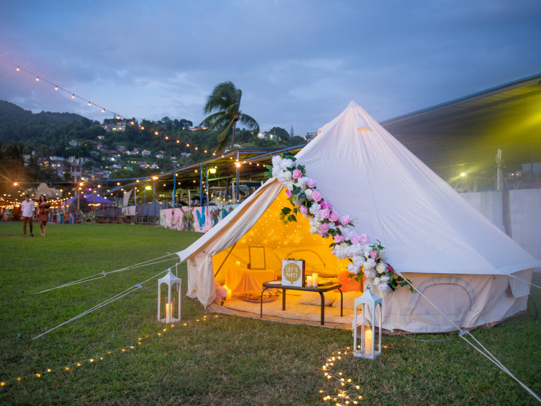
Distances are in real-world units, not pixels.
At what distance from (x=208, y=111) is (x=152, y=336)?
21.9 metres

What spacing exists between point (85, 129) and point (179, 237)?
118 feet

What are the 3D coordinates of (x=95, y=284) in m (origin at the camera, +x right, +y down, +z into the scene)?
(-2.77, 1.30, 6.36)

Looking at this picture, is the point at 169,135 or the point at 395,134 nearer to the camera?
the point at 395,134

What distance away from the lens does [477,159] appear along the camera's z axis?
51.8ft

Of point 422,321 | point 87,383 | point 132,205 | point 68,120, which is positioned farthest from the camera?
point 68,120

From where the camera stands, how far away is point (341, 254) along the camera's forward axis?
4040 millimetres

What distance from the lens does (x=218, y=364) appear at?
3246 mm

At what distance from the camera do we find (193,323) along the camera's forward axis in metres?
4.43

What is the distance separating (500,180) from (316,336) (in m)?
6.68

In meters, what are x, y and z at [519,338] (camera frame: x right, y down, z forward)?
(2.37, 1.29, 3.79)

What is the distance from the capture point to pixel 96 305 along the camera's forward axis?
502cm

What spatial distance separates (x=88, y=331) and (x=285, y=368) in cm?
217

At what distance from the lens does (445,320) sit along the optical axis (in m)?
3.95

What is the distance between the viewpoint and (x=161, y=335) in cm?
398

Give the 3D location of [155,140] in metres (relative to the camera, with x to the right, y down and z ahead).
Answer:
(-6.65, -3.63, 23.19)

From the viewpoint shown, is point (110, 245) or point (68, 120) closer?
point (110, 245)

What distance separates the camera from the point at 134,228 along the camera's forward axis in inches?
866

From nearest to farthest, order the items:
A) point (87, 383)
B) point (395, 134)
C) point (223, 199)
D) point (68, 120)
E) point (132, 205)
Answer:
point (87, 383), point (395, 134), point (223, 199), point (132, 205), point (68, 120)

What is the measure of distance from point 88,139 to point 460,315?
156 ft

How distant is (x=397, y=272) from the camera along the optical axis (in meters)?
3.76

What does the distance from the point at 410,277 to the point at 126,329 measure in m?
2.92

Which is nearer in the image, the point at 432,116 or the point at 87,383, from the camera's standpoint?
the point at 87,383
